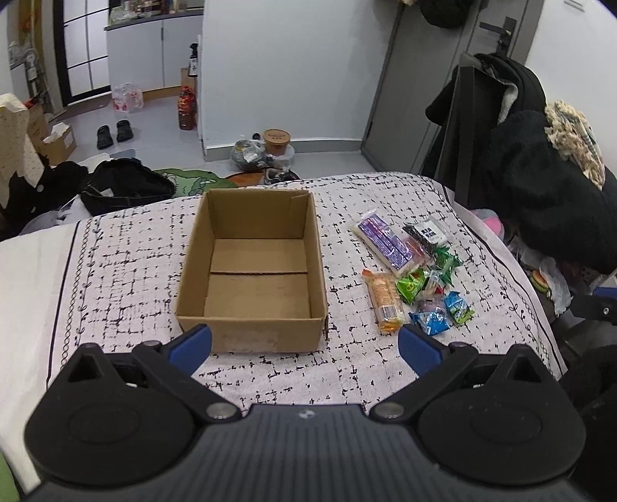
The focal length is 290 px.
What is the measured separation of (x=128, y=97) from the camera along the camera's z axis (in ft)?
5.422

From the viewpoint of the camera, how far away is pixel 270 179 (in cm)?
116.5

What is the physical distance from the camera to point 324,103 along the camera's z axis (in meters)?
1.371

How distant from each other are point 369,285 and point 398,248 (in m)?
0.085

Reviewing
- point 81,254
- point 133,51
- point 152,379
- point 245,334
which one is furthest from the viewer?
point 133,51

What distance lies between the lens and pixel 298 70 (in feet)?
3.908

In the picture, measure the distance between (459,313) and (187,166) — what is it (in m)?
1.385

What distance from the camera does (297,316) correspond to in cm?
37.6

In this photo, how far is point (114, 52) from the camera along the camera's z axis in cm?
144.5

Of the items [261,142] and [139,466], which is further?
[261,142]

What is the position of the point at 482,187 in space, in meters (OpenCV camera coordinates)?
(0.386, -0.153, 0.533)

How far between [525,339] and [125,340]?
0.603 meters

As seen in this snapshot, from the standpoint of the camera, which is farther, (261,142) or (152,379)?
(261,142)

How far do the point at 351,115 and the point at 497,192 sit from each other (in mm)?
1181

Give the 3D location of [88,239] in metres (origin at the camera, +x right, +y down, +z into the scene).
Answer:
(-0.393, -0.033, 0.408)

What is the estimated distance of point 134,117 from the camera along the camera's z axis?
1664 mm

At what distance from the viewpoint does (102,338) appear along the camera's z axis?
1.004 ft

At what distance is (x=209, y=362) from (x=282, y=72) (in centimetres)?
133.0

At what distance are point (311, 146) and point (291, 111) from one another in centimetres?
24.6

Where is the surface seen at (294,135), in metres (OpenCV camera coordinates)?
(-0.063, -0.669, 1.476)

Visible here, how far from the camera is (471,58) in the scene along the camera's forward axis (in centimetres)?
48.7

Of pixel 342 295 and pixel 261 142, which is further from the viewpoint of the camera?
pixel 261 142

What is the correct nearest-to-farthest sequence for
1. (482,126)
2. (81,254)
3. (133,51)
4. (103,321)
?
1. (103,321)
2. (81,254)
3. (482,126)
4. (133,51)
